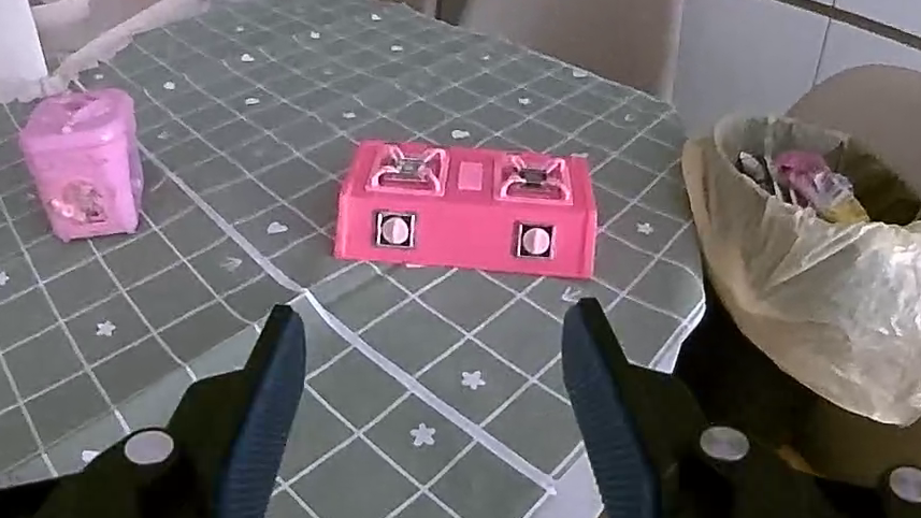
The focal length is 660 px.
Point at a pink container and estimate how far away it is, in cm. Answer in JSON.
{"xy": [81, 139], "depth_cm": 40.3}
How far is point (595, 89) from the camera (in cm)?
68.6
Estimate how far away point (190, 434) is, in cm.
8.2
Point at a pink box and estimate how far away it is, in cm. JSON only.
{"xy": [439, 206], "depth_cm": 44.0}
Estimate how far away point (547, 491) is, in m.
0.296
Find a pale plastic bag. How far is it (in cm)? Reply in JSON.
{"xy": [845, 308], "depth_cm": 38.3}
